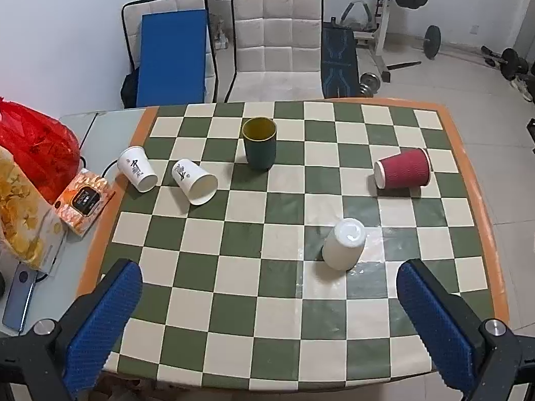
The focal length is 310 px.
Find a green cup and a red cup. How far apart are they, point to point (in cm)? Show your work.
Green cup: pixel (260, 144), depth ≈ 63.1 cm
Red cup: pixel (402, 168), depth ≈ 61.4 cm
Gap across the image ≈ 30.3 cm
Depth gap = 63.1 − 61.4 = 1.7 cm
Straight-line distance = √(gap across the image² + depth gap²) = √(30.3² + 1.7²) = 30.3 cm
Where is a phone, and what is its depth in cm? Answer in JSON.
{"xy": [19, 300], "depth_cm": 48.8}
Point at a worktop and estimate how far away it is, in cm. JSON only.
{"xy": [452, 214], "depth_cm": 61.5}
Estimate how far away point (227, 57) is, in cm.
227.6
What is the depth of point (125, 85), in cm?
130.7
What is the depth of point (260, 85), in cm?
139.4
